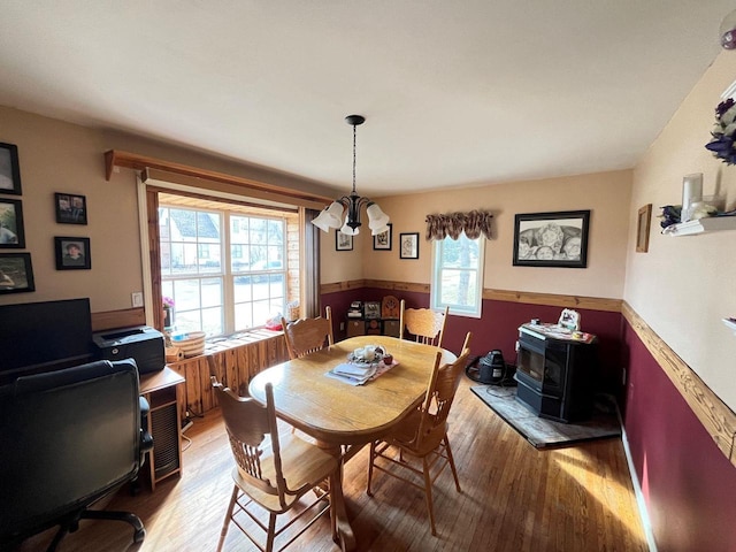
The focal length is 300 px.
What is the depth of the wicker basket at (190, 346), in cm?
264.1
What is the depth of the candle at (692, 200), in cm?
115.8
